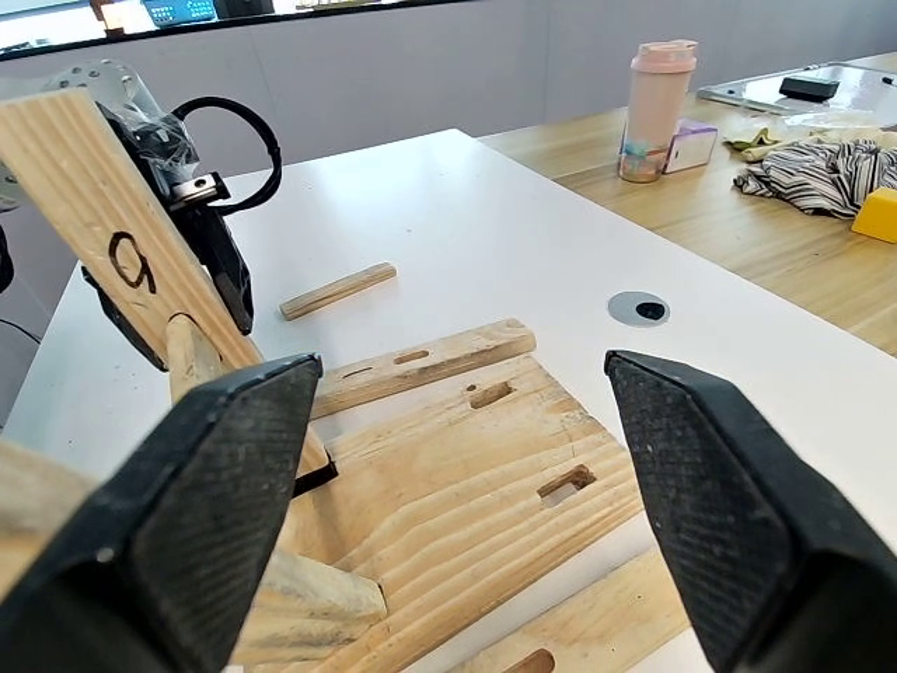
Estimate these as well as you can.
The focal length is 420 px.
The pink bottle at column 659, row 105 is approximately 7.5 cm in width.
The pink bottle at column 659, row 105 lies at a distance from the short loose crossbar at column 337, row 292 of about 51.8 cm.
